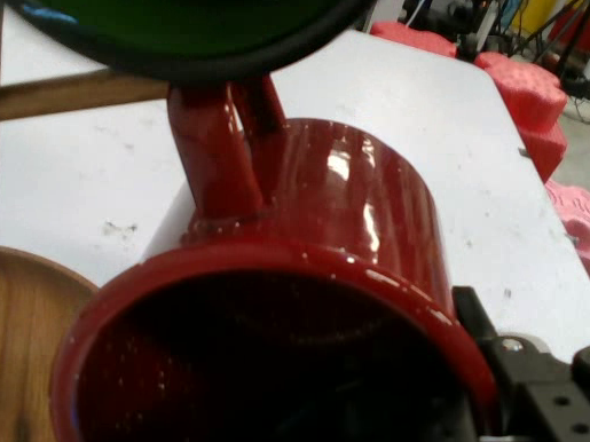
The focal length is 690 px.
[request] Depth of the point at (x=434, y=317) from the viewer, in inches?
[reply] Roughly 4.6 in
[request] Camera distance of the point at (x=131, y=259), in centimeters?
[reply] Roughly 36.5 cm
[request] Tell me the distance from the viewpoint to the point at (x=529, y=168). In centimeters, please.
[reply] Roughly 58.2 cm
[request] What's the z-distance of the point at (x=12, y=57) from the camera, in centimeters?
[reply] Roughly 50.0 cm
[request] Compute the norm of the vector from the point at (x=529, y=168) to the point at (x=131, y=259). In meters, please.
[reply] Roughly 0.364 m
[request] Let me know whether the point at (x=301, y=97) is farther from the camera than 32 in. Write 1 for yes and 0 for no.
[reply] 0
